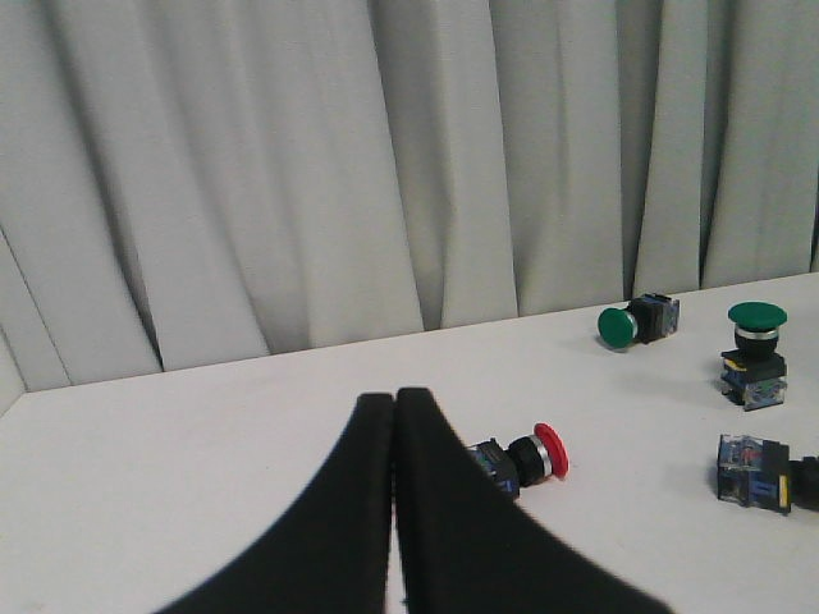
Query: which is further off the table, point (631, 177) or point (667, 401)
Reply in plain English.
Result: Point (631, 177) is higher.
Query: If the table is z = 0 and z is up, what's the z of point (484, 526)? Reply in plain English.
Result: It's 23.8 centimeters up.
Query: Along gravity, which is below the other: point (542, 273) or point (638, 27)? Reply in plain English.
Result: Point (542, 273) is lower.
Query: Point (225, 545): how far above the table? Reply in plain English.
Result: Its height is 0.0 centimeters.
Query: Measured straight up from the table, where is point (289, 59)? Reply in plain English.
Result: It's 29.0 centimeters up.
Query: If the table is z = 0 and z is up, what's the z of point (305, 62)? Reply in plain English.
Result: It's 28.5 centimeters up.
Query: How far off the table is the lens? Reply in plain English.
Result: It's 29.2 centimeters up.
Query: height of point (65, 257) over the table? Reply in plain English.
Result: It's 14.1 centimeters up.
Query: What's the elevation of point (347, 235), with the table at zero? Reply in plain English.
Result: It's 12.2 centimeters up.
